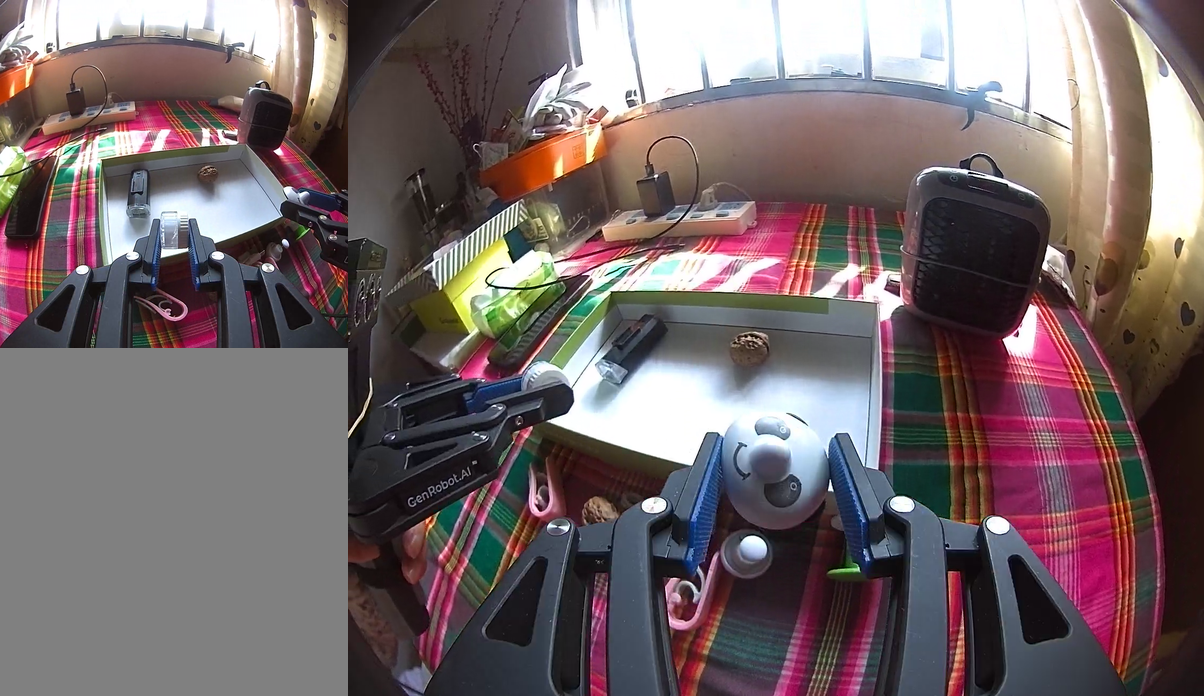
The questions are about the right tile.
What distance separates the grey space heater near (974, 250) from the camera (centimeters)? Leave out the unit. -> 19.8
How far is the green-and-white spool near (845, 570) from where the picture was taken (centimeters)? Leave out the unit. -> 11.7
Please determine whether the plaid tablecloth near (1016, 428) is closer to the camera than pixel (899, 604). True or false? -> False.
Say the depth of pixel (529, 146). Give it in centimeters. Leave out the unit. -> 34.6
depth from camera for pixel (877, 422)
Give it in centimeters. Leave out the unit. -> 16.6
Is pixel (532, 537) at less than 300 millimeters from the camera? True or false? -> True.
